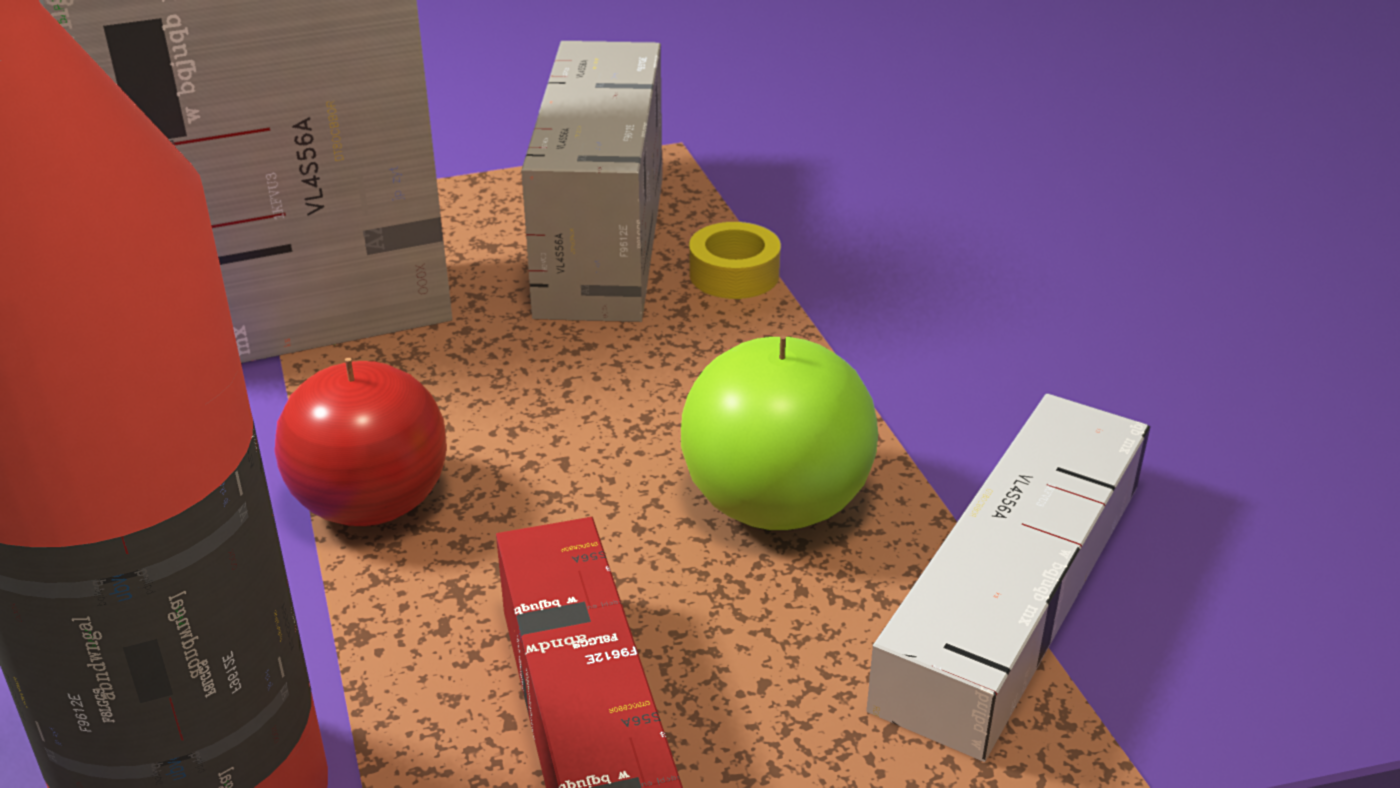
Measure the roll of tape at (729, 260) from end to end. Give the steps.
True span ≈ 4.7 cm
Endpoints: (689, 260), (779, 260)
Span in pixels = 779 - 689 = 90 px
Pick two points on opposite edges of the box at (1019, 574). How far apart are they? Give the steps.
True span ≈ 5.5 cm
Endpoints: (949, 535), (1072, 604)
Span in pixels = √((1072 - 949)² + (604 - 535)²) = 141 px
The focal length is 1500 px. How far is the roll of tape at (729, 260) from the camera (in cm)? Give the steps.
Depth = focal length × true span / span in pixels = 1500 × 4.7 / 90 = 78.3 cm
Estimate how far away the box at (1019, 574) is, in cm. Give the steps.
Depth = focal length × true span / span in pixels = 1500 × 5.5 / 141 = 58.5 cm
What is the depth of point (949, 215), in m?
0.864
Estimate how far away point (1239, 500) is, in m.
0.657
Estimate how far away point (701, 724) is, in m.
0.550
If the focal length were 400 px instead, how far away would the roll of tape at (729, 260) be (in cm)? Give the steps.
Depth = focal length × true span / span in pixels = 400 × 4.7 / 90 = 20.9 cm
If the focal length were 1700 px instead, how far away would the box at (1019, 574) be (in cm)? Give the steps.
Depth = focal length × true span / span in pixels = 1700 × 5.5 / 141 = 66.3 cm
